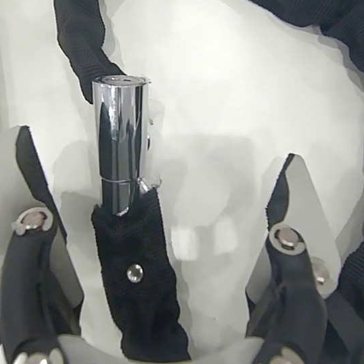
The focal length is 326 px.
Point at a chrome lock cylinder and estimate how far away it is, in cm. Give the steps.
Location: (121, 140)
Edge pixels: (97, 145), (148, 145)
Size in the image = 148 - 97 = 51 px
Physical size: about 1.8 cm
Distance = focal length * physical size / size in the image = 326 * 1.8 / 51 = 11.5 cm
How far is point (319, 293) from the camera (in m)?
0.079
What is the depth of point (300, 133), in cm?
14.4
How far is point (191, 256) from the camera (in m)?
0.137
